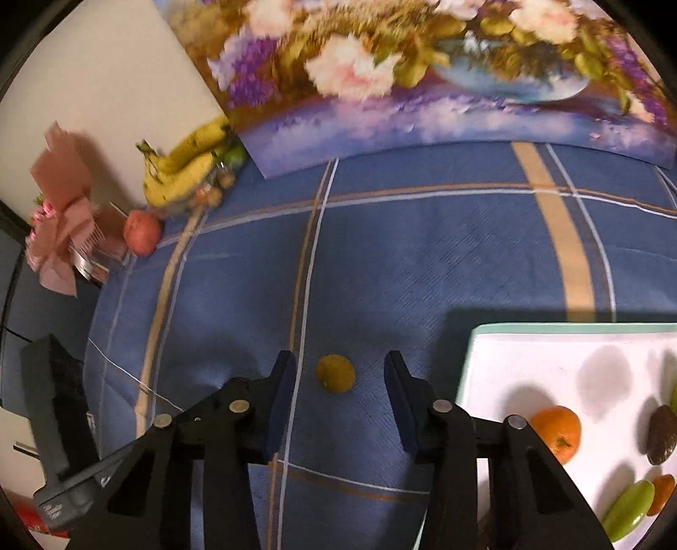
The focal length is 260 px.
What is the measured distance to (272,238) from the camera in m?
0.244

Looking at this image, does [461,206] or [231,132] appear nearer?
[461,206]

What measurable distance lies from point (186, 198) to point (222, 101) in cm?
15.7

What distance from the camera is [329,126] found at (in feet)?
0.739

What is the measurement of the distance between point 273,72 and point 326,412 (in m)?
0.299

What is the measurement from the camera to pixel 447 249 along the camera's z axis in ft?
0.561

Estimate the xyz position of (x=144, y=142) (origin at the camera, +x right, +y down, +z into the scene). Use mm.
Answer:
(-321, -248, 291)

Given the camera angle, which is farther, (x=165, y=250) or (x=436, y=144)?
(x=165, y=250)

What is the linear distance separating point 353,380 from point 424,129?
0.756 feet

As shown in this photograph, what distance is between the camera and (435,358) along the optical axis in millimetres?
150

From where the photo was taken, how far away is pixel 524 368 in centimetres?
12.2

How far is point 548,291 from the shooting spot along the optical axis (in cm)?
12.8

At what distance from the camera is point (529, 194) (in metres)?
0.157

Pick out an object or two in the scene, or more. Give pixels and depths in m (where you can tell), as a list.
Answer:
- dark brown fruit (661, 433)
- small yellow-brown fruit (335, 373): 0.155 m
- green fruit (628, 510)

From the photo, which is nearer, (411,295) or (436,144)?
(411,295)

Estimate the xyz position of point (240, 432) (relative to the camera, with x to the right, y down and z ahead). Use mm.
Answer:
(-29, 43, 66)

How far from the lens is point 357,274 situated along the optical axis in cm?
19.3

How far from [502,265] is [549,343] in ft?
0.202
